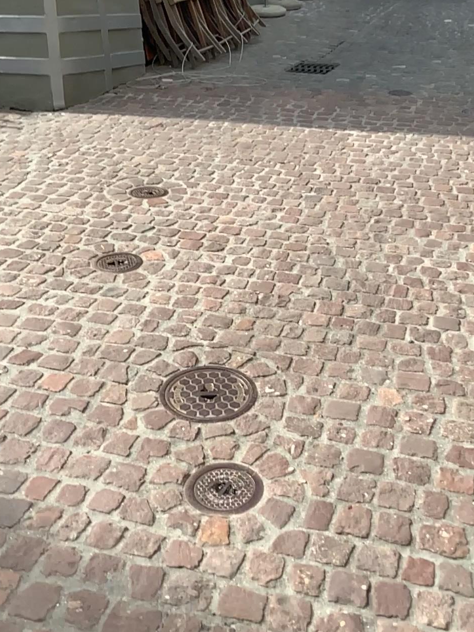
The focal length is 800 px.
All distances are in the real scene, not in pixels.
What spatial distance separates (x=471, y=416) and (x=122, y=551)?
3.62 feet

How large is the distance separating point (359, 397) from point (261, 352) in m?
0.39

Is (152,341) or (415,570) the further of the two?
(152,341)

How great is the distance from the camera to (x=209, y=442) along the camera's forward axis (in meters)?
2.26

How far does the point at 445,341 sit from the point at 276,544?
1.12 meters

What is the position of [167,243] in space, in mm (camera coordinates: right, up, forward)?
(-293, 307, 3388)

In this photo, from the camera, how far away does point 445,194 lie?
3975mm

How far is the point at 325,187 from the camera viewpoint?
4057 mm

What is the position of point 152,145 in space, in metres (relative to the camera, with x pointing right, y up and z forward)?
(-0.50, 1.01, 4.73)

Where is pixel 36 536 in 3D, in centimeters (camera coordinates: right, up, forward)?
(-48, -52, 194)

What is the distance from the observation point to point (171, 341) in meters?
2.72

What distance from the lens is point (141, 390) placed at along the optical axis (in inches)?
97.1

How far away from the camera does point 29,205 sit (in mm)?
3745

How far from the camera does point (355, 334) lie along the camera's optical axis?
9.11 ft

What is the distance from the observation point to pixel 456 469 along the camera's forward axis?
2162 millimetres

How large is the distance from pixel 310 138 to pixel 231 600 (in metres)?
3.60

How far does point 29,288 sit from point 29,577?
1.39 metres

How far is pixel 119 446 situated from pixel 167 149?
109 inches

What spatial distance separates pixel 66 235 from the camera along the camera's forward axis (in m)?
3.43
